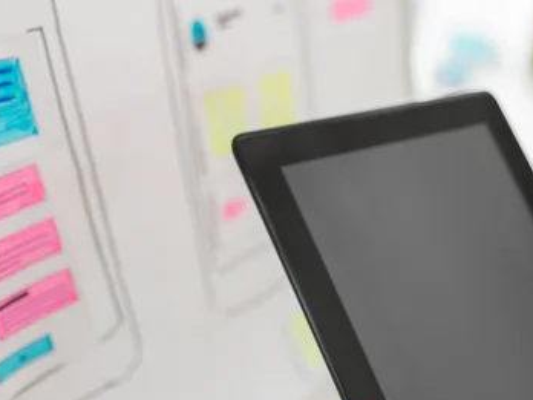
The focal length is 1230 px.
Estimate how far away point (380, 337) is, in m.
0.979
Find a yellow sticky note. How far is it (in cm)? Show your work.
Location: (225, 118)
Edges: (219, 157), (228, 88)
Size in the image = √((228 − 219)² + (157 − 88)²) = 70 px
Physical size ≈ 6.4 cm
Depth = focal length × physical size / size in the image = 1230 × 6.4 / 70 = 112.5 cm
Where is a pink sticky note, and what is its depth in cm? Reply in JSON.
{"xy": [17, 252], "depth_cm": 93.9}
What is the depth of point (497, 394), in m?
1.040
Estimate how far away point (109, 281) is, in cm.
102.6
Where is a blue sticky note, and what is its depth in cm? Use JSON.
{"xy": [23, 357], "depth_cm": 95.5}
